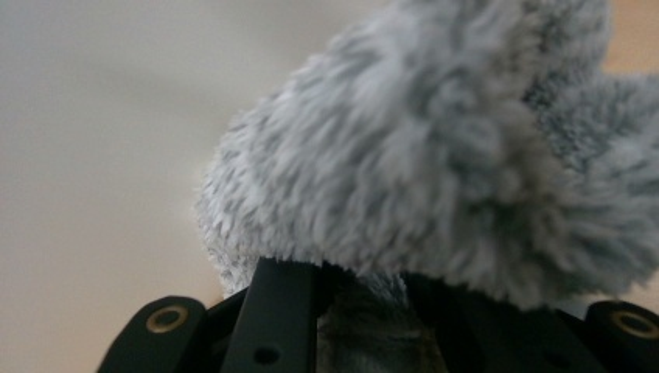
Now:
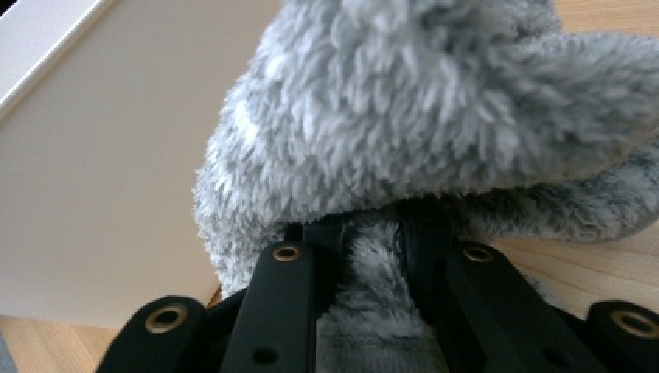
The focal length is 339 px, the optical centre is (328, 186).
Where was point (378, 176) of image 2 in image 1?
moved
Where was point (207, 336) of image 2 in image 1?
on the gripper
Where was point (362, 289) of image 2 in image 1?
moved
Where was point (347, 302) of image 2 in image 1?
moved
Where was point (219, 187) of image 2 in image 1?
moved
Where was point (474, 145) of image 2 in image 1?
moved
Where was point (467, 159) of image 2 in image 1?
moved
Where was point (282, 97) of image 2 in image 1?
moved
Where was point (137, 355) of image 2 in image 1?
on the gripper
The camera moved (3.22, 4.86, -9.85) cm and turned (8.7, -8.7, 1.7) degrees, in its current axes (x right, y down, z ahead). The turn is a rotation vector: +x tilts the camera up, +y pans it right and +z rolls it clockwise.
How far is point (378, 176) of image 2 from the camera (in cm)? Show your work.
Match in image 1: it moved, so can't triangulate
Depth by eye ~ 6.4 cm
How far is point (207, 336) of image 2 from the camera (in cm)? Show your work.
Match in image 1: it moves with the camera, so can't triangulate
Depth by eye ~ 6.2 cm
